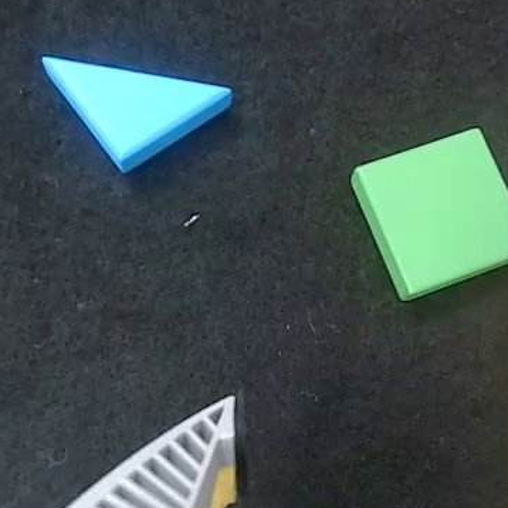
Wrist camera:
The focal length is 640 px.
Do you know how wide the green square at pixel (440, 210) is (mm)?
35 mm
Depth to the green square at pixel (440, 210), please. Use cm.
15.9 cm
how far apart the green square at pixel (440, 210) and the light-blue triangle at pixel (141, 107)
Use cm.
7.8 cm
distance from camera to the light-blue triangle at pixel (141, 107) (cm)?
15.9 cm
